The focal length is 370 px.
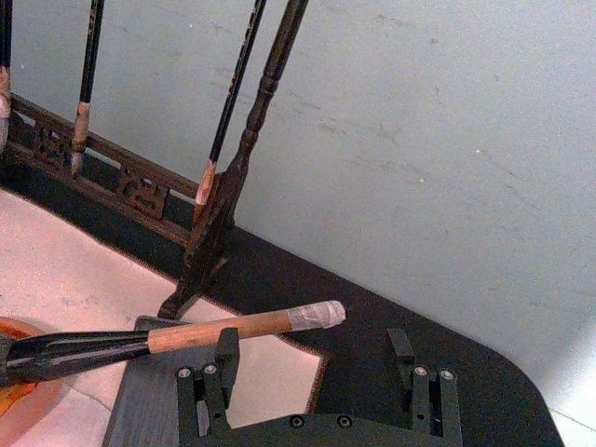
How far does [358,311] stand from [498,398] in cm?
16.5

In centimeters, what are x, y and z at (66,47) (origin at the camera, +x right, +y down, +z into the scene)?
(-30.2, -23.2, 47.8)

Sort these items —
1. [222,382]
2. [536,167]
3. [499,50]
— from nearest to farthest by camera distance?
[222,382] → [499,50] → [536,167]

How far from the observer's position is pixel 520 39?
1.122 feet

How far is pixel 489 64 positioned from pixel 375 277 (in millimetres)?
268

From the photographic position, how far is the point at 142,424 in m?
0.189

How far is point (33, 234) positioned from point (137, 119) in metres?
0.211

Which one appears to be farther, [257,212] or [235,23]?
[257,212]

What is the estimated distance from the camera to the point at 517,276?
0.422m

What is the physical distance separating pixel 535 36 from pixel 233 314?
38.3 cm

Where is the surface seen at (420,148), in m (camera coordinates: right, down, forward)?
(0.137, -0.083, 0.402)

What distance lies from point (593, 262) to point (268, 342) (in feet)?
1.176

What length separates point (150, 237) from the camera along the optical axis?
401 mm

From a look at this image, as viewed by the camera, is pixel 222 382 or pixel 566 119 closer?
pixel 222 382

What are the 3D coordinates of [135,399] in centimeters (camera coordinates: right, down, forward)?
(-8.7, 9.5, 19.8)

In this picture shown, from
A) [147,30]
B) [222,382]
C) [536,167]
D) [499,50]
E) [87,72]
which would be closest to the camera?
[222,382]

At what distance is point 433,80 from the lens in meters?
0.375

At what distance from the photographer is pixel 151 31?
0.438 metres

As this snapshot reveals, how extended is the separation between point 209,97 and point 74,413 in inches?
13.99

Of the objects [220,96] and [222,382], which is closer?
[222,382]

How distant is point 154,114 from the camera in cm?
47.7

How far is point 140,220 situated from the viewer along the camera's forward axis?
32.7 centimetres

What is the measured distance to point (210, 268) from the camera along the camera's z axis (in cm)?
34.6
